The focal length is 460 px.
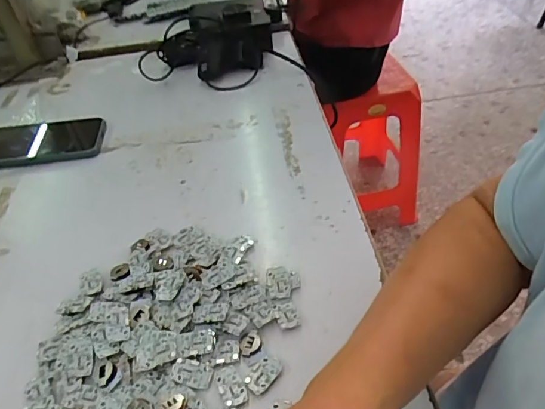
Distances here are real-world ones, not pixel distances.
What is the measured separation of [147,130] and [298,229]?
25.6 centimetres

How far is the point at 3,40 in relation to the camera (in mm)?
681

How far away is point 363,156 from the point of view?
1726mm

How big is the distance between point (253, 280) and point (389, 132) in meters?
1.407

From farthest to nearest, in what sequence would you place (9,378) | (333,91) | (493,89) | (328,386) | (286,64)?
(493,89)
(333,91)
(286,64)
(9,378)
(328,386)

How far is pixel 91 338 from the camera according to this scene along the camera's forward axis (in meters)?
0.356

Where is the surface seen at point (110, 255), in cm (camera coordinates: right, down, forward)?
(-15.4, 4.9, 43.1)

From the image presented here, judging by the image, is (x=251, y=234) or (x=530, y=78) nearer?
(x=251, y=234)

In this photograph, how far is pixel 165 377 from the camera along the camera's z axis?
336 millimetres

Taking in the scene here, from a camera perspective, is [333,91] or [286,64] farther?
[333,91]

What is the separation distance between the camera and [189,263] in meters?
0.411

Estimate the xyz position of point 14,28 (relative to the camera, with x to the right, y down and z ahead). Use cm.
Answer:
(-37.4, -25.5, 66.4)

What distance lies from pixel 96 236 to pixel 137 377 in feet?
0.540

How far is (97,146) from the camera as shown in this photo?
55.4cm

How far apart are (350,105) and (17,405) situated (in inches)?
37.10

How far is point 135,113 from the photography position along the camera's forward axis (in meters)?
0.585

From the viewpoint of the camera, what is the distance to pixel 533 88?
2181 mm

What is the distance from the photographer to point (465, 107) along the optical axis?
205.9 centimetres

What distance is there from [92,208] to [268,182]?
0.612 ft

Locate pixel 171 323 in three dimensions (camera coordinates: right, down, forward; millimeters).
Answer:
(-80, 94, 360)

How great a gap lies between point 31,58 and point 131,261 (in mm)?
471

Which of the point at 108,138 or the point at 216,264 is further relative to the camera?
the point at 108,138

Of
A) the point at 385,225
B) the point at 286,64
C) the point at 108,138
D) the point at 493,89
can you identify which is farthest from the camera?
the point at 493,89
